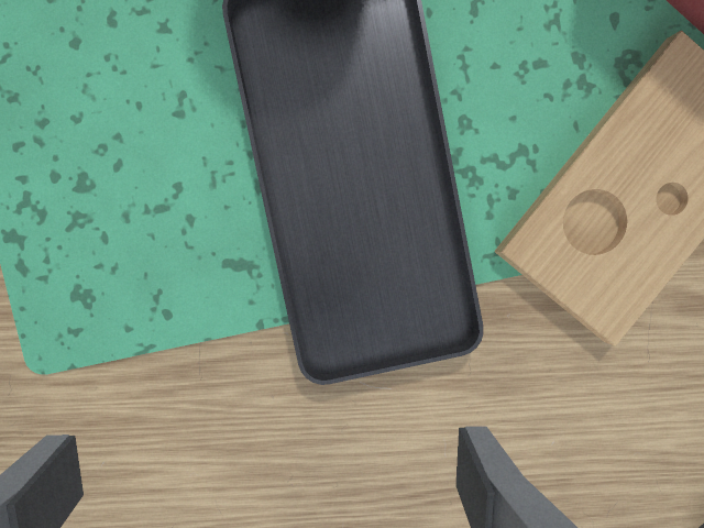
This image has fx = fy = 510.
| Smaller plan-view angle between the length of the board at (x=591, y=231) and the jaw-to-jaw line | 51 degrees |
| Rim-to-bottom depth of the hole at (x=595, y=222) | 7 mm |
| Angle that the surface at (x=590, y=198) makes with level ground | 0 degrees |
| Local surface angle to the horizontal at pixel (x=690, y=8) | 90 degrees |
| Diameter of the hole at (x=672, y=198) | 16 mm |
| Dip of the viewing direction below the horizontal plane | 86 degrees |
